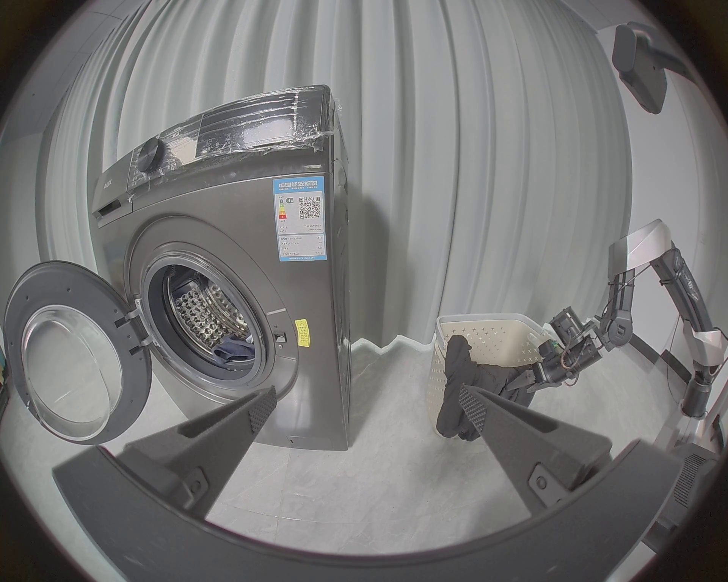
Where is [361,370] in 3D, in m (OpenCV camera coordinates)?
(-0.007, 0.365, 0.864)

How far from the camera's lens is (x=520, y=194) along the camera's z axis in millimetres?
699

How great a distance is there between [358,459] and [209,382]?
48.5 cm

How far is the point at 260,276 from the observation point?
0.913 feet

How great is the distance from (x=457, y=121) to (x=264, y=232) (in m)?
0.832

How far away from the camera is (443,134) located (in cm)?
61.7

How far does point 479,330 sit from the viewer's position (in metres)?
0.639

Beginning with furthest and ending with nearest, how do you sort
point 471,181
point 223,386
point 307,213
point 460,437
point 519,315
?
point 471,181 → point 519,315 → point 460,437 → point 223,386 → point 307,213

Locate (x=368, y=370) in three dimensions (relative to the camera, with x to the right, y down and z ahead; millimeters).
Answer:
(24, 367, 860)

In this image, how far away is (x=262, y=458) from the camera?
465 millimetres

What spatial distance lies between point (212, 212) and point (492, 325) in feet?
2.724

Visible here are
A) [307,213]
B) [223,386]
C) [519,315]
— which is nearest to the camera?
[307,213]

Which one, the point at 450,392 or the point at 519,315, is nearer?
the point at 450,392

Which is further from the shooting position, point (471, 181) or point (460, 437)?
point (471, 181)

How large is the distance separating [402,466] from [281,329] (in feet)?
1.832

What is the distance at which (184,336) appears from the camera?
0.407 m

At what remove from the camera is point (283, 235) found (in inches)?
9.87

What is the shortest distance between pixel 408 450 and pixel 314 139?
31.33 inches

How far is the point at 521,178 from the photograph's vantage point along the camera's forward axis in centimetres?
66.9

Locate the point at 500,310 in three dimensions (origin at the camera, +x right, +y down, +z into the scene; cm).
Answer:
(75.5, 11.1, 95.0)

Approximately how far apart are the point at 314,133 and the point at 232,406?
0.880 feet

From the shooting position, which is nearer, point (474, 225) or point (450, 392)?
point (450, 392)

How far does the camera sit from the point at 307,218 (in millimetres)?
243
